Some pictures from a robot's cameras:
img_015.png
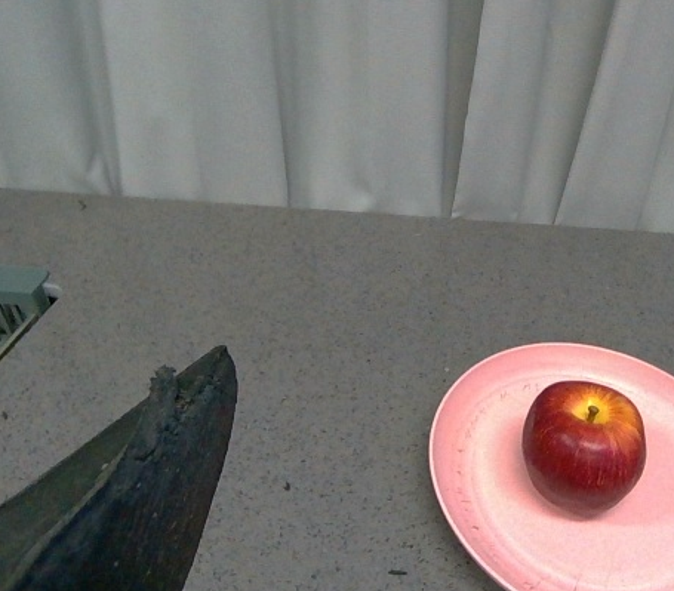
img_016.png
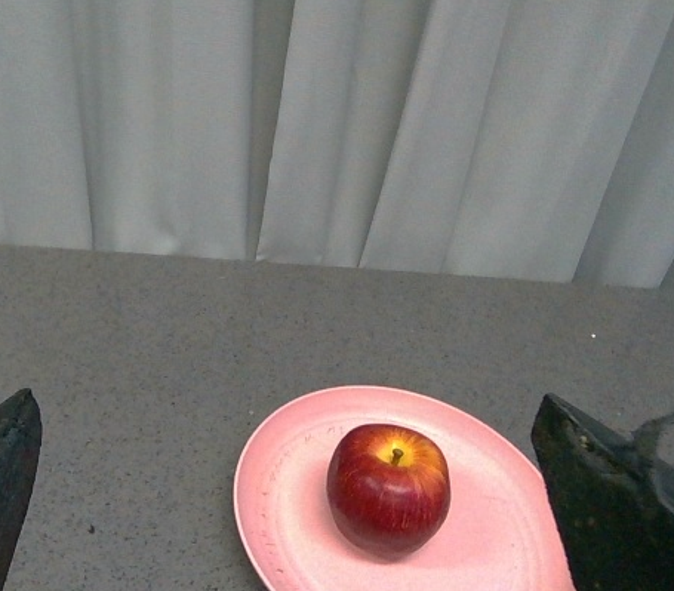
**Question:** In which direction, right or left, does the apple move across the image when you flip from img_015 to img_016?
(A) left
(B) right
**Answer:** (A)

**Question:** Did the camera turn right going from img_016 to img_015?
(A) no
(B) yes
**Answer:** (A)

